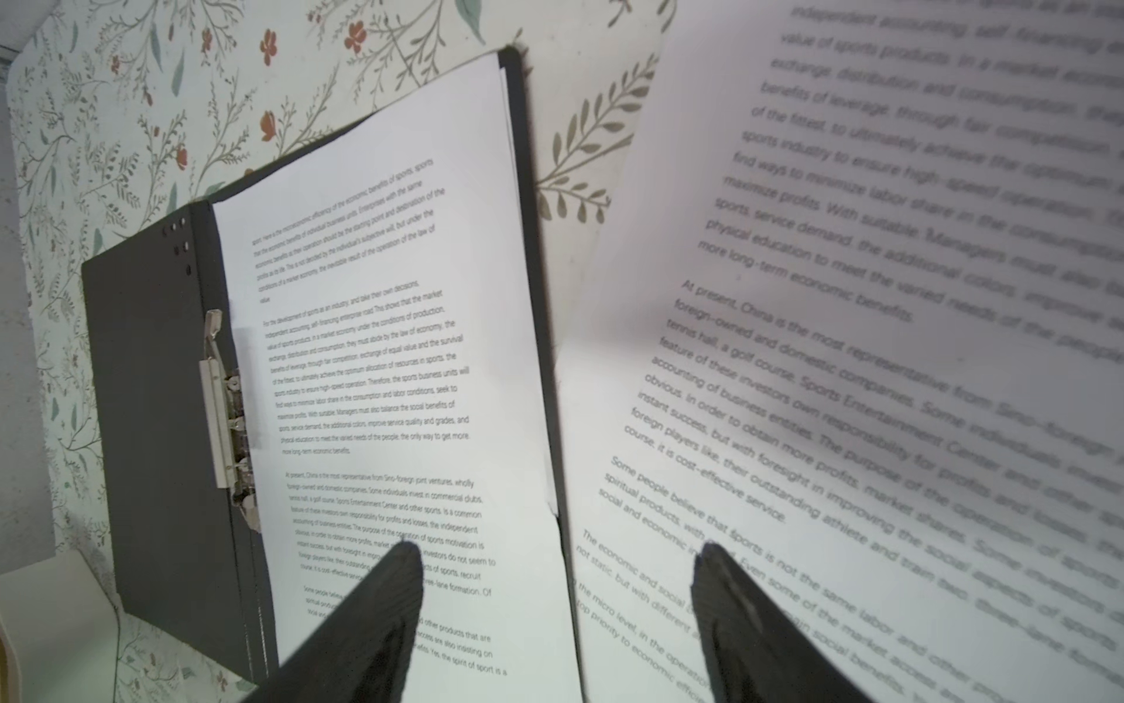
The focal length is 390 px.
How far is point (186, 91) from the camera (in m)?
0.263
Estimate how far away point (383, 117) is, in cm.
17.8
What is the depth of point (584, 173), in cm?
14.1
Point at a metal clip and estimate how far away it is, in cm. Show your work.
Location: (220, 386)
Edges: (211, 310), (238, 506)
Span in pixels = sqrt((238 - 211)^2 + (506 - 310)^2) = 198 px
Physical span ≈ 11.7 cm
Distance = focal length * physical span / span in pixels = 390 * 11.7 / 198 = 23.0 cm
